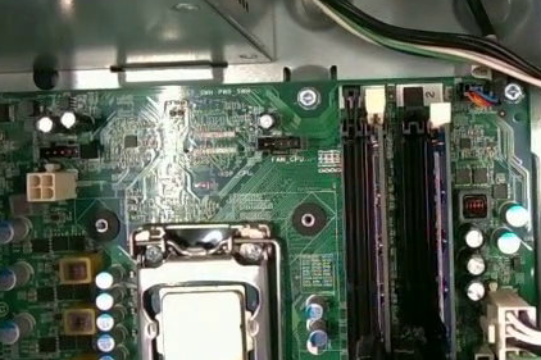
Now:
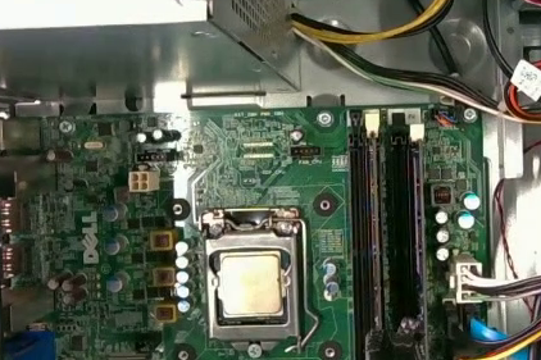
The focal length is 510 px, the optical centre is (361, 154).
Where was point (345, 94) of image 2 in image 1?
[337, 64]
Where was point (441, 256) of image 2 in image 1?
[474, 295]
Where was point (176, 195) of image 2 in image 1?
[100, 206]
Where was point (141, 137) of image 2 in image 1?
[45, 124]
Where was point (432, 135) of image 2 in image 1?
[460, 121]
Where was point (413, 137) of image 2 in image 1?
[435, 123]
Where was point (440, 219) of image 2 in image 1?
[472, 241]
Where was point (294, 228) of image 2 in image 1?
[264, 253]
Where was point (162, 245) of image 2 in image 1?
[76, 277]
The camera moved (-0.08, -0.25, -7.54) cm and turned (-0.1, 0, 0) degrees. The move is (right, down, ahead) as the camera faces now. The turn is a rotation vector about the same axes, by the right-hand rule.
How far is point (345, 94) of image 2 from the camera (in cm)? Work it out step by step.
Same point in image 1: (337, 64)
Lens distortion: small
Corrected for the turn = (337, 64) rotated by (0.1, 0, 0) degrees = (337, 63)
Shift in y = 63 − 94 = -31 px
Pixels from centre = 63 − 154 = -91 px
Depth = (focal length × move down − pixels from centre × move ahead) ÷ shift = (510 × (-0.25) − (-91) × (-7.54)) ÷ (-31) = (-127.5 − 686.14) ÷ (-31) = -813.64 ÷ (-31) = 26.2 cm
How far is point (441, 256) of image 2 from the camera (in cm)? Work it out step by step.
Same point in image 1: (474, 295)
Lens distortion: small
Corrected for the turn = (474, 295) rotated by (0.1, 0, 0) degrees = (474, 294)
Shift in y = 294 − 256 = 38 px
Pixels from centre = 294 − 154 = 140 px
Depth = (focal length × move down − pixels from centre × move ahead) ÷ shift = (510 × (-0.25) − 140 × (-7.54)) ÷ 38 = (-127.5 − (-1055.6)) ÷ 38 = 928.1 ÷ 38 = 24.4 cm
